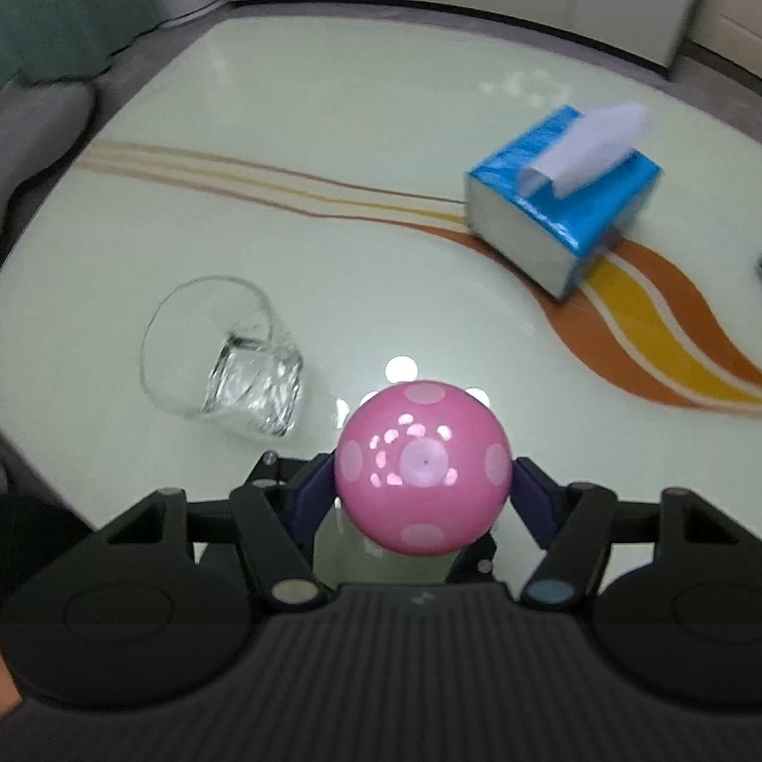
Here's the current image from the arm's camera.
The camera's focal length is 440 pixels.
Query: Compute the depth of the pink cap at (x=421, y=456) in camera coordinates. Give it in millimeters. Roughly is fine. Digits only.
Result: 124
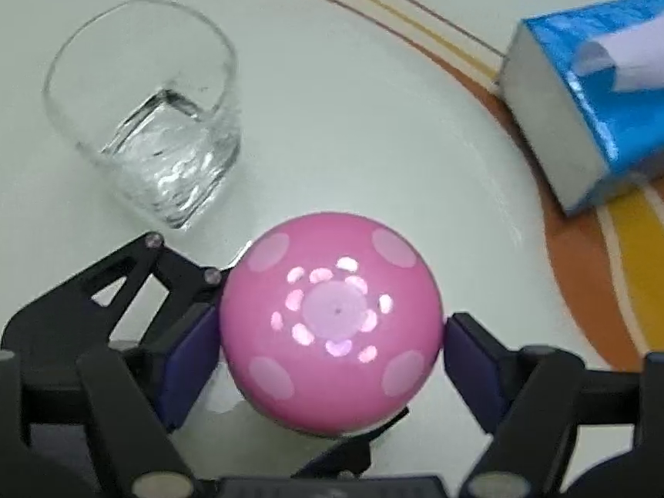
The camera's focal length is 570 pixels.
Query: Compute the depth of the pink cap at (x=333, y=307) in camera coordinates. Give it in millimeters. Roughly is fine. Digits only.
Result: 127
